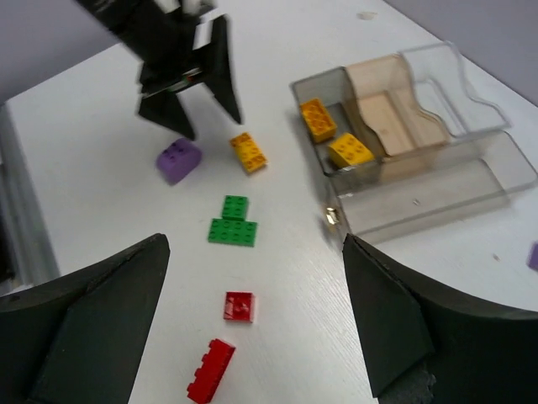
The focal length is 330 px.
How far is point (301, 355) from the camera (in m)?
0.373
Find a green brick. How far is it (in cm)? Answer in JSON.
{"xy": [224, 231], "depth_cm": 43.9}
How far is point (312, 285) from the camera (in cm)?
40.5
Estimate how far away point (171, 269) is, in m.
0.437
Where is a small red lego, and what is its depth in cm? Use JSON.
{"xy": [239, 302], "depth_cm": 38.7}
